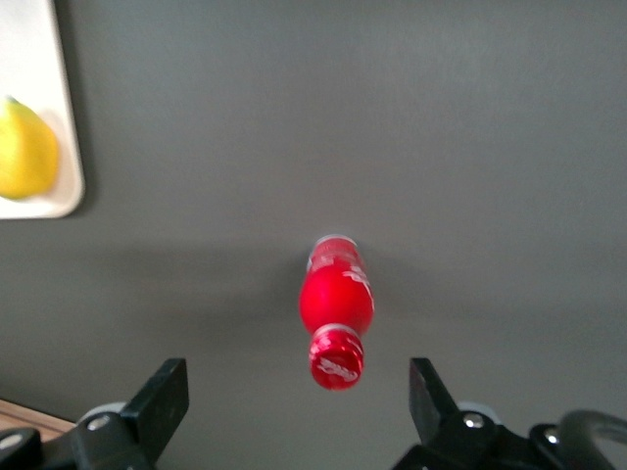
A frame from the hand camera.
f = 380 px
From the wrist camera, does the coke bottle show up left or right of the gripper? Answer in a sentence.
In the photo, the coke bottle is found to the right of the gripper.
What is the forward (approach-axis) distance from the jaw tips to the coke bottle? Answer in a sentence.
Along the gripper's pointing direction, the coke bottle lies ahead of the fingertips by 56mm.
